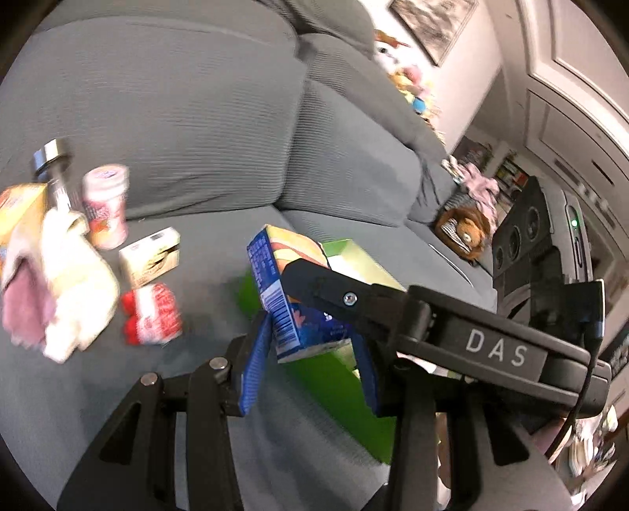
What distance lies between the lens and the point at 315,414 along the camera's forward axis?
0.200 m

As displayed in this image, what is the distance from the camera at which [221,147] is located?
0.338 metres

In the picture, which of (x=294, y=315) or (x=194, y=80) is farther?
(x=194, y=80)

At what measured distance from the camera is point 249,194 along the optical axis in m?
0.448

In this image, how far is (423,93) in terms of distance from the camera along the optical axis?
3.227ft

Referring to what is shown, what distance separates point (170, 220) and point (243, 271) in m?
0.158

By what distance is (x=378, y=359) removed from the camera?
0.078m

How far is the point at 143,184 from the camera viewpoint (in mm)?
274

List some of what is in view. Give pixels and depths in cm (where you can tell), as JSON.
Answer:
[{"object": "pink bottle", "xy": [106, 204]}, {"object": "small carton", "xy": [149, 256], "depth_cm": 21.6}]

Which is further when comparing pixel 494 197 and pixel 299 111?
pixel 494 197

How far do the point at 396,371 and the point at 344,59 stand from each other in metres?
0.754

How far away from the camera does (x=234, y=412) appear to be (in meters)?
0.061

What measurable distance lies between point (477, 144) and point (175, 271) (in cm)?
483.8

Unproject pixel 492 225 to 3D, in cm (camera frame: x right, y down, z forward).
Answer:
(105.3, -18.6, 113.5)

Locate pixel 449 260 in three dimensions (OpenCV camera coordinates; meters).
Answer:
(0.580, 0.013, 0.923)

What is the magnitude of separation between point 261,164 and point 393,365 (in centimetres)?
42.6

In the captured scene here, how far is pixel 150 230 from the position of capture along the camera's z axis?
302 millimetres

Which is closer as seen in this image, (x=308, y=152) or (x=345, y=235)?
(x=308, y=152)
